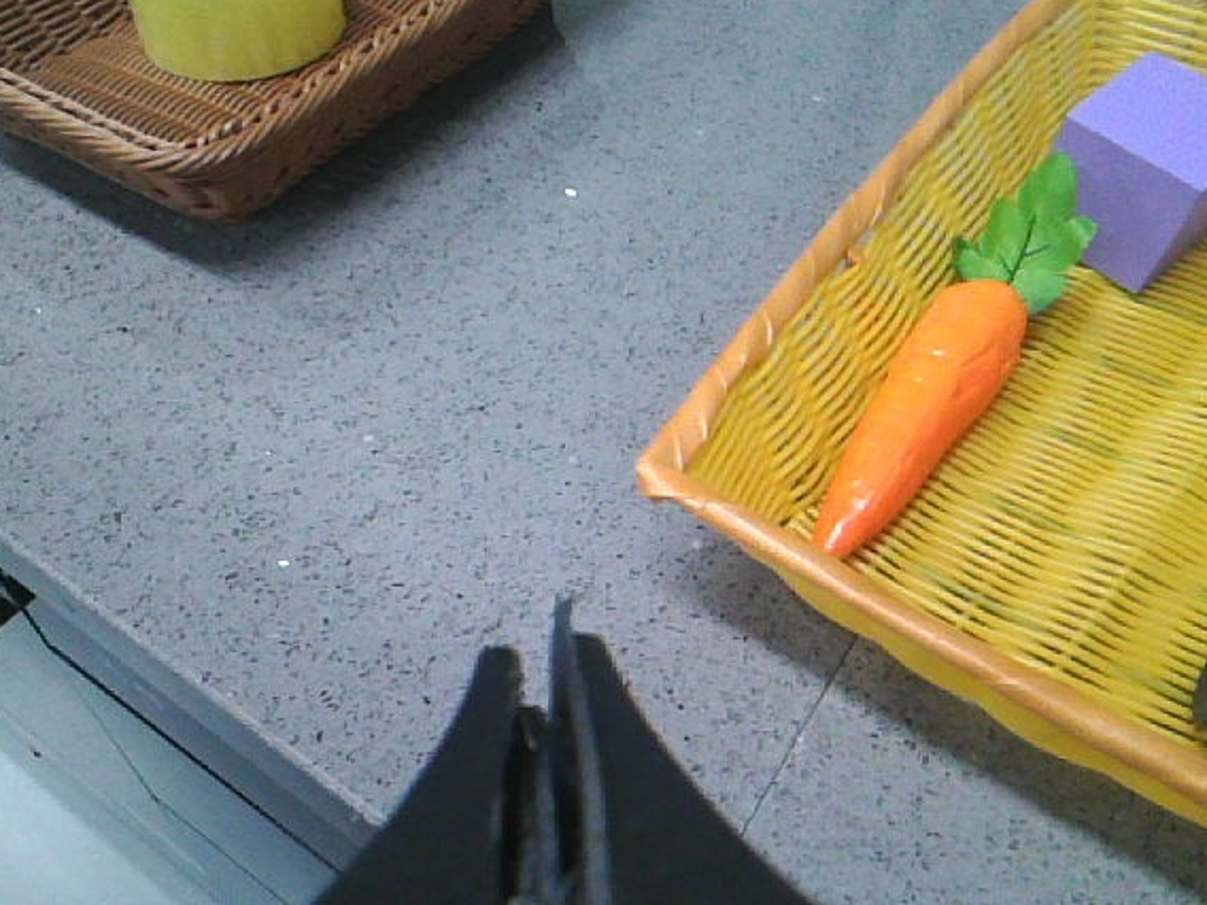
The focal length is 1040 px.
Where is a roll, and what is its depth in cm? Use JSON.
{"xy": [217, 15], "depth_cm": 51.9}
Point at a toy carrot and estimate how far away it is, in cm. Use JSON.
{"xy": [959, 355], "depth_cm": 37.5}
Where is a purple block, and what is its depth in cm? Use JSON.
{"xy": [1137, 139], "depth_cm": 40.6}
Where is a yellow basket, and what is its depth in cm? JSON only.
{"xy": [1038, 585], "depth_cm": 35.3}
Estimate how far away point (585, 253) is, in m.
0.482
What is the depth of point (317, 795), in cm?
32.3
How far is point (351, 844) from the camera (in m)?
0.327
